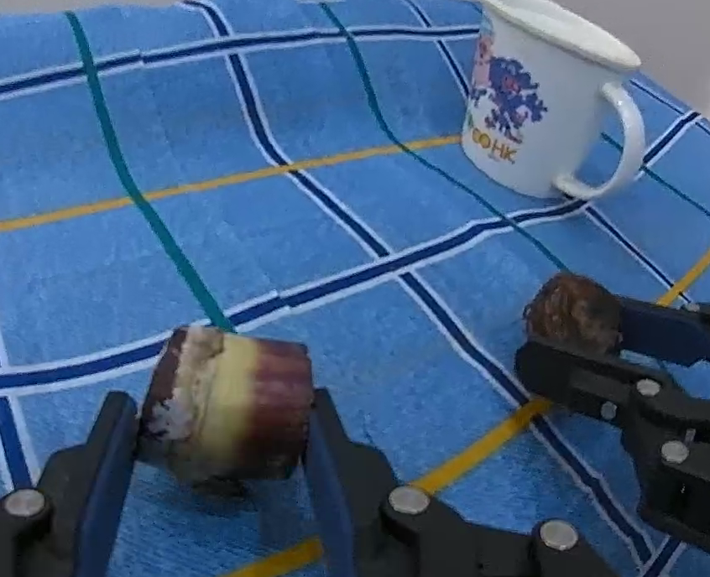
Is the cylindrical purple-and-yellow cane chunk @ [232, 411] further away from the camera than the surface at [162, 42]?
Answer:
nope
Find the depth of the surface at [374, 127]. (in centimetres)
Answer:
That's 28.9 cm.
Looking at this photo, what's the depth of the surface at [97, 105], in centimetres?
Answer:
That's 21.0 cm.
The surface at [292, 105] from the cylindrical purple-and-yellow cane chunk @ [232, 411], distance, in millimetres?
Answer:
I get 202 mm.
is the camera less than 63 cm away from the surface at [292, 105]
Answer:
yep
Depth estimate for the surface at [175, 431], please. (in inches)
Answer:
4.0 in, roughly.
